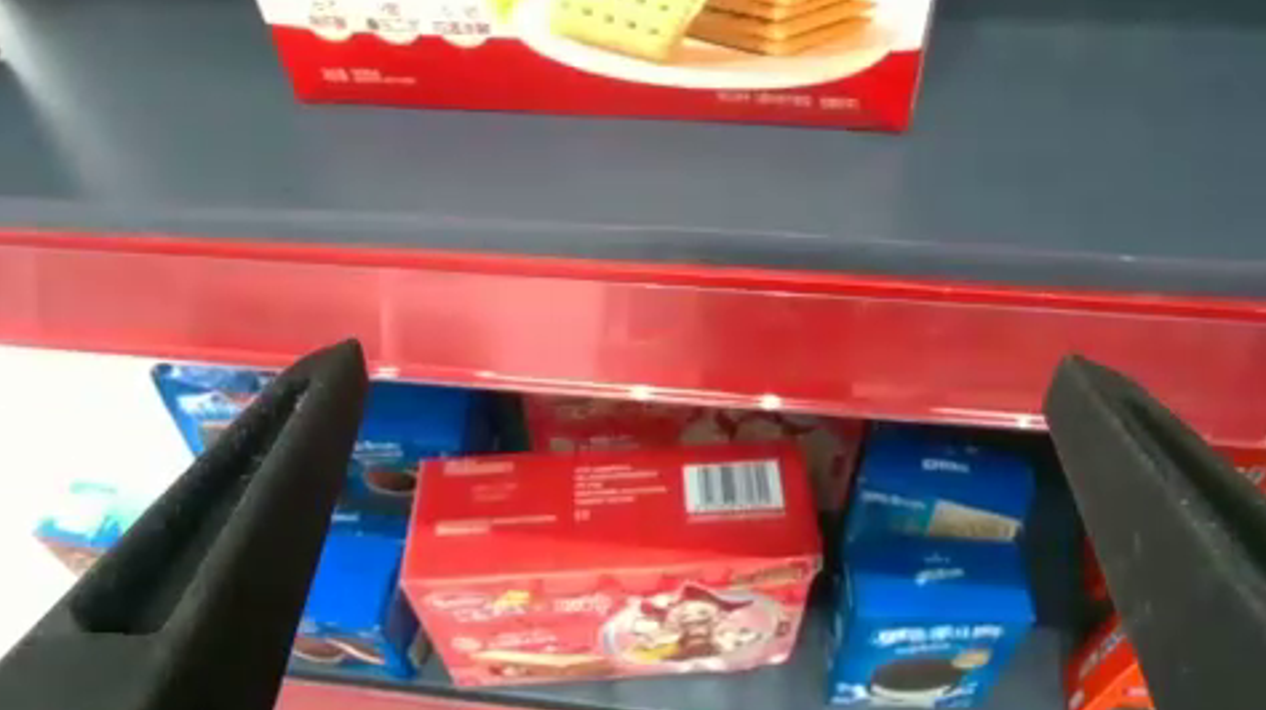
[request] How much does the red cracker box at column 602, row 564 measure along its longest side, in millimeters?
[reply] 230 millimeters end to end.
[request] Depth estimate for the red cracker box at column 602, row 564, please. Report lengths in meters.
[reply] About 0.480 meters.
